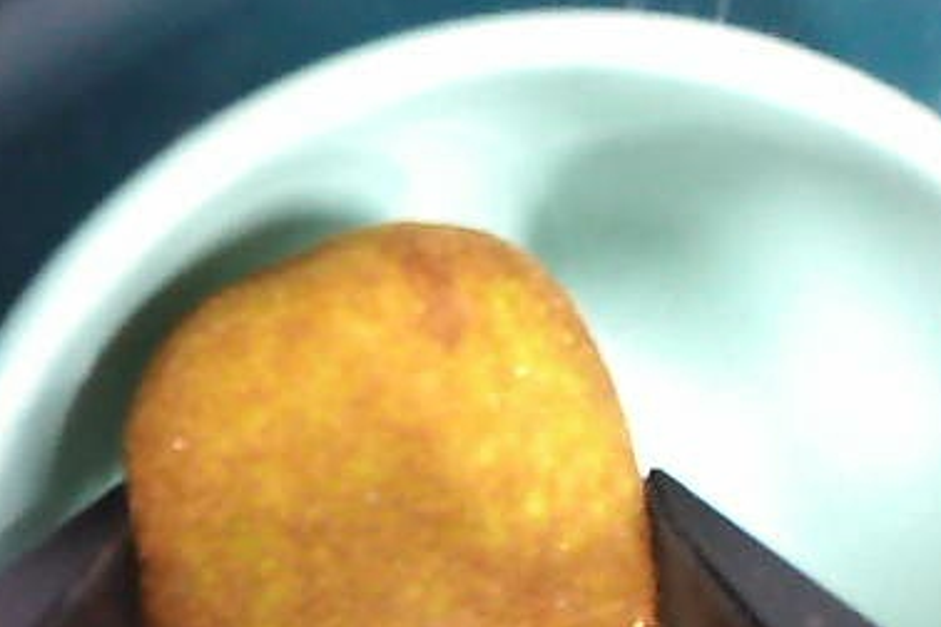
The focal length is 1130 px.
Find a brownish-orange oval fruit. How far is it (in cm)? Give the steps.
Position in the image: (394, 531)
Edge pixels: (142, 572), (645, 508)
Size in pixels = sqrt((645 - 142)^2 + (572 - 508)^2) = 507 px
True size: about 4.8 cm
Depth = focal length * true size / size in pixels = 1130 * 4.8 / 507 = 10.7 cm
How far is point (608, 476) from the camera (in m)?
0.106
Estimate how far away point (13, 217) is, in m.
0.160
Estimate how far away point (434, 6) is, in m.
0.159
